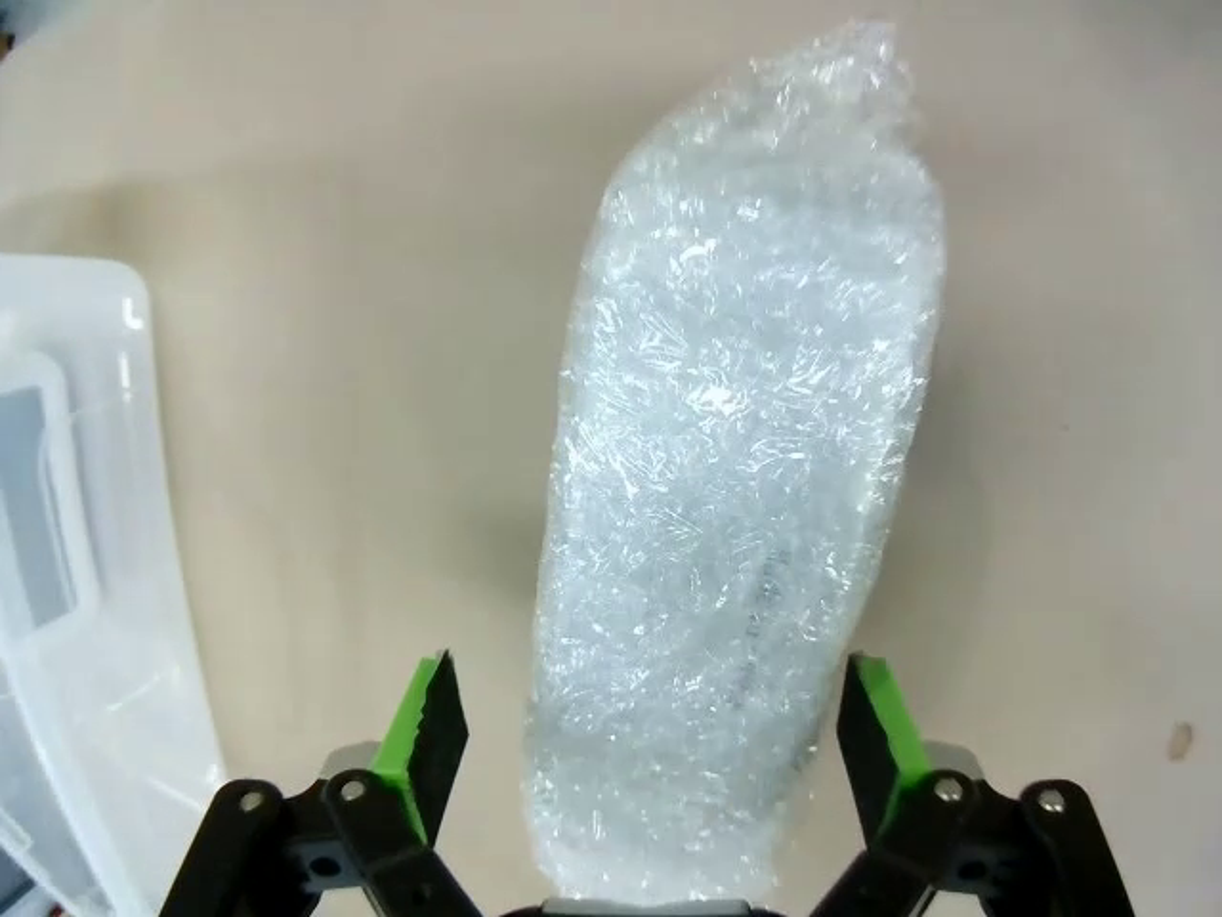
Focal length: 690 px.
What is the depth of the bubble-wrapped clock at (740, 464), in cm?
10.5
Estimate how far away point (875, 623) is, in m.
0.176
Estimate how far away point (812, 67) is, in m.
0.086
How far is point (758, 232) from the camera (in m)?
0.087
